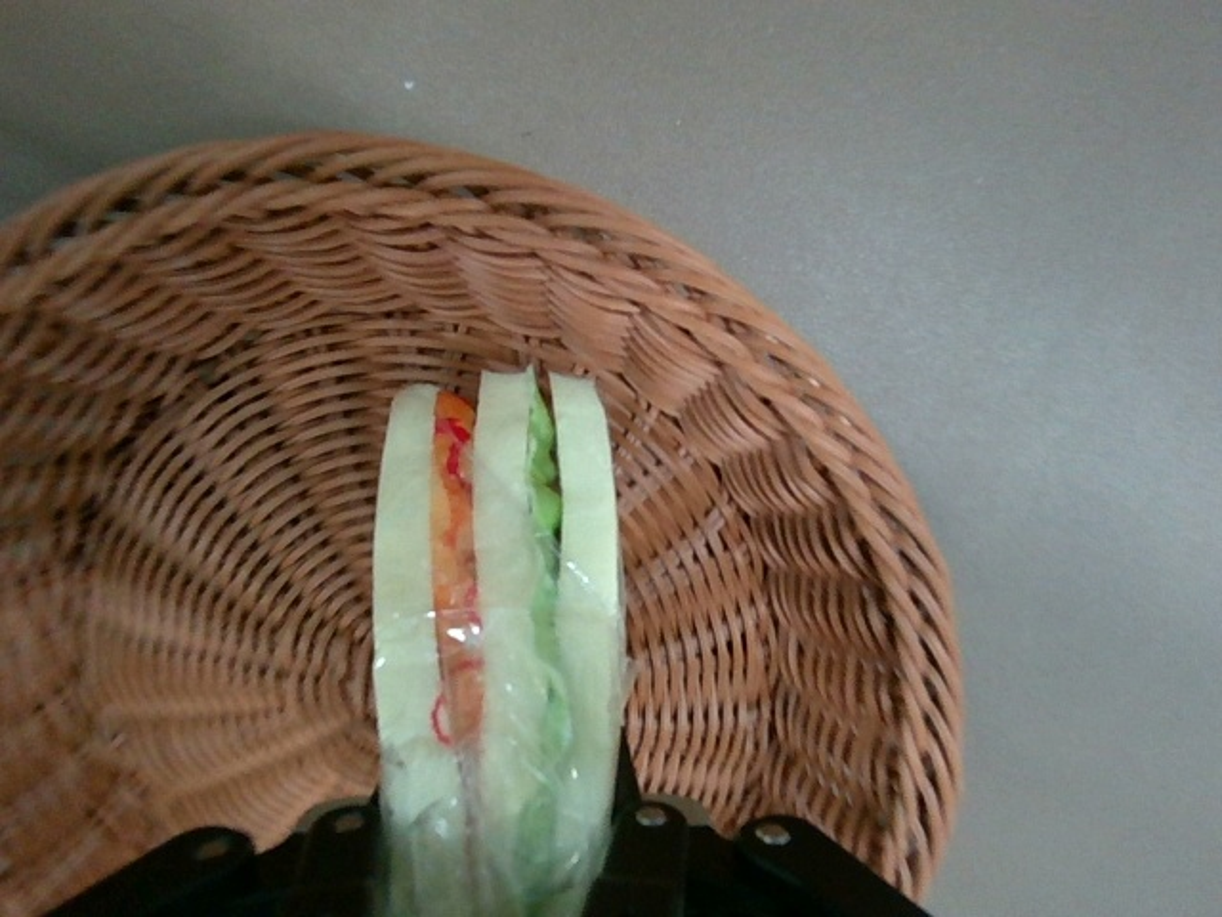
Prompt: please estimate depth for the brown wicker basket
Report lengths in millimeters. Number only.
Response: 202

